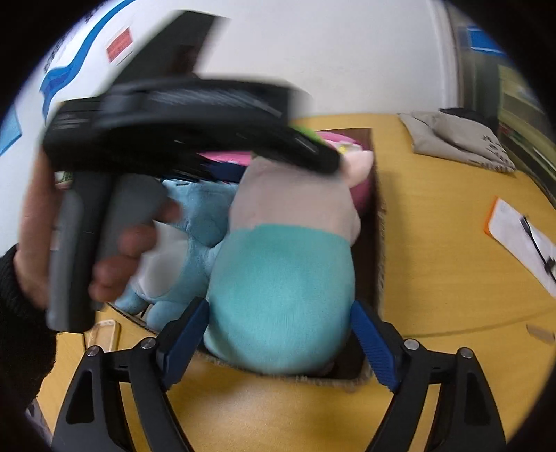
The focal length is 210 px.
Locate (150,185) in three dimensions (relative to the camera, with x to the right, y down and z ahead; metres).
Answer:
(-0.067, -0.029, 0.096)

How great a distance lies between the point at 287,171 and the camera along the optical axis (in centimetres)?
13.8

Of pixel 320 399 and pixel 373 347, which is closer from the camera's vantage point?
pixel 373 347

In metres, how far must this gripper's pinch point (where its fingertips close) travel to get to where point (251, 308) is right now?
0.027

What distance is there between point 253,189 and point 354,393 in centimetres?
18.4

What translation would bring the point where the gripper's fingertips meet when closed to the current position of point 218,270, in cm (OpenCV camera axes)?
(-3.8, -1.8, 0.0)

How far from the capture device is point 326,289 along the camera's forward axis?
10.9cm

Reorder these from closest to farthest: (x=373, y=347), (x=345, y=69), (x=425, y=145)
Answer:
1. (x=373, y=347)
2. (x=425, y=145)
3. (x=345, y=69)

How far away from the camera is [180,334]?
0.078 meters

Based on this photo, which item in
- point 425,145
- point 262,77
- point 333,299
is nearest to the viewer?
point 333,299

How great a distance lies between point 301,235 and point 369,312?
0.057 m

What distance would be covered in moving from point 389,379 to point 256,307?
0.073 m

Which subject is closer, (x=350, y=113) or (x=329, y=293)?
(x=329, y=293)

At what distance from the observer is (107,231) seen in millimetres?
82

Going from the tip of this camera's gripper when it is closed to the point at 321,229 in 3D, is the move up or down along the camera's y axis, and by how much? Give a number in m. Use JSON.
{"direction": "up", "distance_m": 0.043}

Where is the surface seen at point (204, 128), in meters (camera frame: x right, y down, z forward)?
(-0.027, -0.041, 0.068)

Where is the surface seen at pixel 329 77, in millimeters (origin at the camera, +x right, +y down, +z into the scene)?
(186, -594, 598)

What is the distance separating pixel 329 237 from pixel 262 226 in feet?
0.134

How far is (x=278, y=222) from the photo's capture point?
0.129m

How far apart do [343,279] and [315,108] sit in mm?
800

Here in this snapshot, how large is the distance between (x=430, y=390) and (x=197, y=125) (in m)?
0.244

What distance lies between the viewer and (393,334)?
77 mm

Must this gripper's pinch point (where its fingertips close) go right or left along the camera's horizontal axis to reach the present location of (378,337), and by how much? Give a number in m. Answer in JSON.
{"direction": "right", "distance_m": 0.042}

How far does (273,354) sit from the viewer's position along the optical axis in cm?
9.8

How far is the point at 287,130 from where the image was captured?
0.077 m

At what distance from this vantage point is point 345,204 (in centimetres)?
13.1

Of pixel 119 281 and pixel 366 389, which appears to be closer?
pixel 119 281
